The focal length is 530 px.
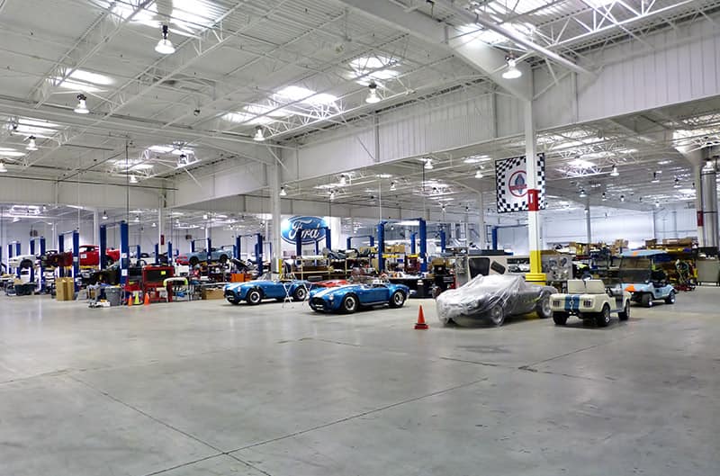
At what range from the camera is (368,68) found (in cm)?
1534

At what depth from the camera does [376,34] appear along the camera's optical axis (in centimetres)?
1352

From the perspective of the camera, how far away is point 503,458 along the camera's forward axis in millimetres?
3930

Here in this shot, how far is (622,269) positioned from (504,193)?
4.23 m

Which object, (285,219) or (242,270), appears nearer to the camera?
(242,270)

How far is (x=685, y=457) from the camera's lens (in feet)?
12.6

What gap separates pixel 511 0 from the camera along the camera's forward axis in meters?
12.1

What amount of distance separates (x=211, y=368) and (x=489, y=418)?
4284 mm

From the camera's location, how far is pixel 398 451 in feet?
13.5

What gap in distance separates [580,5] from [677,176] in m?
24.9

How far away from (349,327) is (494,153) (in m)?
15.5

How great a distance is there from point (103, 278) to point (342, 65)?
14.8m

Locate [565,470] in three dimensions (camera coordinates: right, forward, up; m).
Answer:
(1.43, 3.67, -1.62)

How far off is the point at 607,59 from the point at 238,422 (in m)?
14.0

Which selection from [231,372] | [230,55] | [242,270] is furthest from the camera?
[242,270]

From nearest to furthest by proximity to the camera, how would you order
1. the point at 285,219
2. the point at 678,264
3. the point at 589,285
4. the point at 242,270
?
1. the point at 589,285
2. the point at 678,264
3. the point at 242,270
4. the point at 285,219

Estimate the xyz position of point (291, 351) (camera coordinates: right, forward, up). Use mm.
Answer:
(-1160, 8875, -1911)

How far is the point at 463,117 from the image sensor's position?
17.7m

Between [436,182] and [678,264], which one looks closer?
[678,264]

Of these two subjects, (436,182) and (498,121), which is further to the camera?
(436,182)

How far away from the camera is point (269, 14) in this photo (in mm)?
11633

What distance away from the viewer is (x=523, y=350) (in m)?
8.55

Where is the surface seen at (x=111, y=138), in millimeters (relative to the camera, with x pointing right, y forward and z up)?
(-10530, 22281, 4227)
